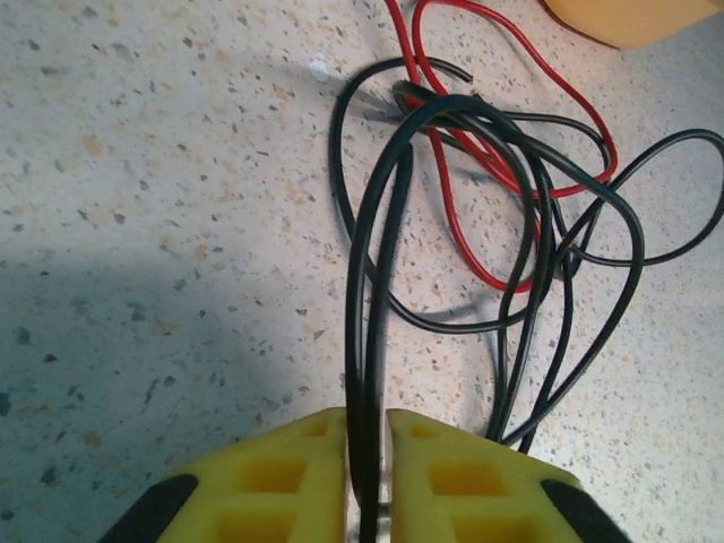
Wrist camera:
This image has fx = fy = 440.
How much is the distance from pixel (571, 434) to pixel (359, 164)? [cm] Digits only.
13.6
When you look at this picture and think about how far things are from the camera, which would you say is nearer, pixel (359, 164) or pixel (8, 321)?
pixel (8, 321)
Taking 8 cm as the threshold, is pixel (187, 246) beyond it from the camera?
Yes.
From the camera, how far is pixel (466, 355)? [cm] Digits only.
14.9
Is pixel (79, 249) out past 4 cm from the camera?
Yes.
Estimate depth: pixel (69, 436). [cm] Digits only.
8.2
